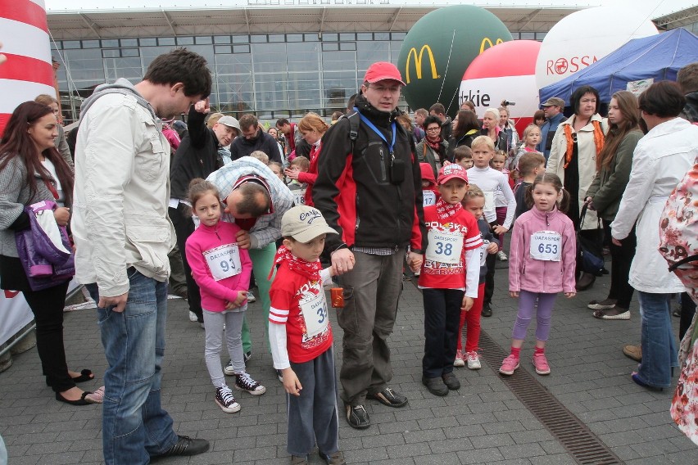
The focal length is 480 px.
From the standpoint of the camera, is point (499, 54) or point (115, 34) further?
point (115, 34)

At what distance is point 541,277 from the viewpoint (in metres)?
3.52

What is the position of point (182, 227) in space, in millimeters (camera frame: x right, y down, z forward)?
(-1595, -43, 4590)

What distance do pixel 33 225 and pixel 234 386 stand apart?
1.72m

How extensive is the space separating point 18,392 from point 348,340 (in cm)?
257

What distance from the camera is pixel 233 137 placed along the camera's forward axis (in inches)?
230

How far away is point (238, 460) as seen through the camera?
2.67 m

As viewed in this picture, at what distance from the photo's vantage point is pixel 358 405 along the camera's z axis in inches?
118

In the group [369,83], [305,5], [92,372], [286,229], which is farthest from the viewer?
[305,5]

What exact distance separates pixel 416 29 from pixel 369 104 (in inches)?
468

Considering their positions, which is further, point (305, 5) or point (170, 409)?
point (305, 5)

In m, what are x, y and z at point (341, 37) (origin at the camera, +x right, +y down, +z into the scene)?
(-0.34, -8.57, 21.05)

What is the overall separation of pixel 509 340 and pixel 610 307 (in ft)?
4.29

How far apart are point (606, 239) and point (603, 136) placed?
44.0 inches

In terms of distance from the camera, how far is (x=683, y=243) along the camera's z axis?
150cm

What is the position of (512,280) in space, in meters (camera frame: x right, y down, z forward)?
(1.21, 0.35, 3.55)

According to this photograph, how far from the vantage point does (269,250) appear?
3543 millimetres

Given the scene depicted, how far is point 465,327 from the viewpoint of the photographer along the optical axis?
448 cm

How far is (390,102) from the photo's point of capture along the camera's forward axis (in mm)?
2791

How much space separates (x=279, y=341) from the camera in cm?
230

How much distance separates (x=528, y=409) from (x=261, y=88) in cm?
1999

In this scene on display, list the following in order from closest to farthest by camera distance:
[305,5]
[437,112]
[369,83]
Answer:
1. [369,83]
2. [437,112]
3. [305,5]

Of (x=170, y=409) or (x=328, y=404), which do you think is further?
(x=170, y=409)
